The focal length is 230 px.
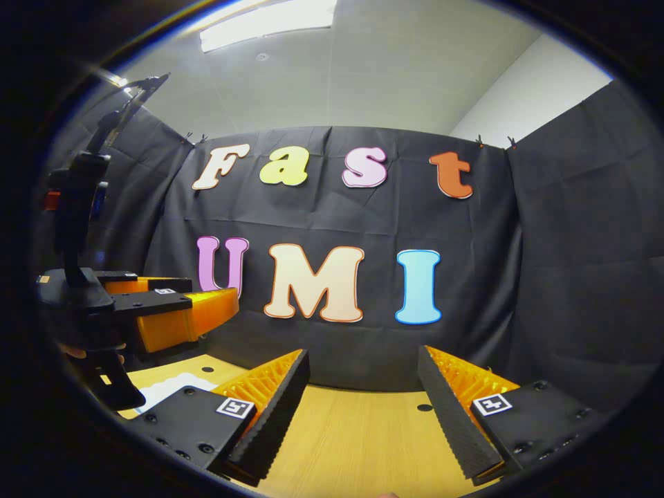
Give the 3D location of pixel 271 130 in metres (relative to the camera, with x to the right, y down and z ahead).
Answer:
(-0.383, -0.780, 1.091)

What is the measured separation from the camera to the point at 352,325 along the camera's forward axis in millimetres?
740

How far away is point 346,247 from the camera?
2.705 feet

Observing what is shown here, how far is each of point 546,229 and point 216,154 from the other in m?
1.718

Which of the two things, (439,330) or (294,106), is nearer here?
(439,330)

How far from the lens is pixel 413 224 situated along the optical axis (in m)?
0.820

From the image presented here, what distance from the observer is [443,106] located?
6.184 feet

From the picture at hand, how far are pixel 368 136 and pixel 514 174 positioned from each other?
2.556 feet

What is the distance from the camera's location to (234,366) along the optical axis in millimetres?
789

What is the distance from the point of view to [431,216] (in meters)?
0.816

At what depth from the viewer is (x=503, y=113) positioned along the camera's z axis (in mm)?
1175

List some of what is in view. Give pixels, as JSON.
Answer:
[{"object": "suitcase", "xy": [175, 387]}]

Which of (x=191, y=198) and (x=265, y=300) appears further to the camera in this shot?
(x=191, y=198)

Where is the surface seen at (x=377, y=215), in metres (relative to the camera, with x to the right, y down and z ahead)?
(0.177, -0.152, 0.854)

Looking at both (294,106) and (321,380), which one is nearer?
(321,380)

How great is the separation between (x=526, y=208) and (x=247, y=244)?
119.9 cm

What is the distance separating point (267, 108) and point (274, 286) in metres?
2.759

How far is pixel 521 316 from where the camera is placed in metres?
0.607
